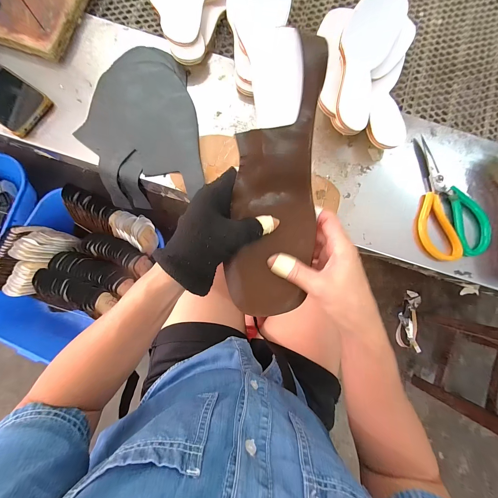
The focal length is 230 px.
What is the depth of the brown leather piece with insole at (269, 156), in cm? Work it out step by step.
Opposite edges: (296, 30), (273, 315)
Physical size ≈ 28.0 cm
Apparent size = √((296 − 273)² + (315 − 30)²) = 286 px
Distance from the camera = focal length × physical size ÷ apparent size = 230 × 28.0 ÷ 286 = 22.5 cm
